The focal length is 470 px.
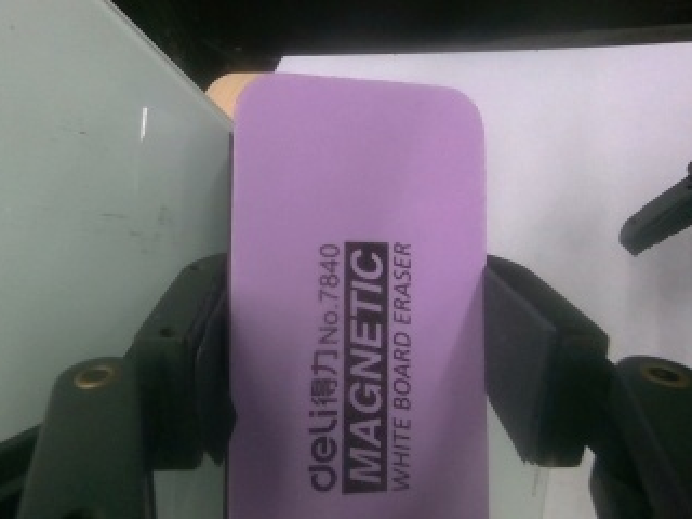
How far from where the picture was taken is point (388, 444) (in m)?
0.075

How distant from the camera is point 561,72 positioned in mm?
385

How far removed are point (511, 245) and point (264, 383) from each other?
275mm

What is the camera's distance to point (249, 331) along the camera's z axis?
74 millimetres

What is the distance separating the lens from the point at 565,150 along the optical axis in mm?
347

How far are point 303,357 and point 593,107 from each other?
366mm

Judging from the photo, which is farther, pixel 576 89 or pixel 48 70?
pixel 576 89

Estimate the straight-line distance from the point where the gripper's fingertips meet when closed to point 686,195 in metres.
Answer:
0.202

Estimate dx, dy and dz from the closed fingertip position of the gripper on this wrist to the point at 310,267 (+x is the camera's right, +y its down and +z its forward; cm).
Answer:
(-0.6, -0.5, -3.6)

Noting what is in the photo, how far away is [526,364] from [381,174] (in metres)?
0.038

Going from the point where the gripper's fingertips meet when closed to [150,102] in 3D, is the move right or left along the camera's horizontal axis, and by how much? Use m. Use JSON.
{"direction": "left", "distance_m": 0.040}

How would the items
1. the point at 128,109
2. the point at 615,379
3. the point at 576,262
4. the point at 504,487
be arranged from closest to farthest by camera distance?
the point at 615,379
the point at 128,109
the point at 504,487
the point at 576,262

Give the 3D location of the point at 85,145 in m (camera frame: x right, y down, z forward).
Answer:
(-0.049, -0.021, 0.083)

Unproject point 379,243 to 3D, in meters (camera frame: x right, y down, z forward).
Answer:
(0.005, -0.003, 0.080)

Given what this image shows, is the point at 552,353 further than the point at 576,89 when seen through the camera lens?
No

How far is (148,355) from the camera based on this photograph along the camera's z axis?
6.3 cm

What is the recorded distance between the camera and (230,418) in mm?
73

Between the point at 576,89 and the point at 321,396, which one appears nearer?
the point at 321,396

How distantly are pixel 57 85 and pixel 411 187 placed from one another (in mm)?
66

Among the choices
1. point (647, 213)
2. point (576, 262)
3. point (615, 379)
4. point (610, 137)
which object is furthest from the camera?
point (610, 137)

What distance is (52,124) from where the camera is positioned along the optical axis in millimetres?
79

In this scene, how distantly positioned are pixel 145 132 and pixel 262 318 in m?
0.048

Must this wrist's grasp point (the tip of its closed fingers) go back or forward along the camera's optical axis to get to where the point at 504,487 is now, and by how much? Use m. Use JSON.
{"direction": "forward", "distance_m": 0.097}

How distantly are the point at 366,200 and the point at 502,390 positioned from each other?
0.129 ft

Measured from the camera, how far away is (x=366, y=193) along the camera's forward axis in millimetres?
81

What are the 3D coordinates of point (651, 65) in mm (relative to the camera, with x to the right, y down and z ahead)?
(226, -144, 367)

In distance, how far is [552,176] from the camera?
1.112 ft
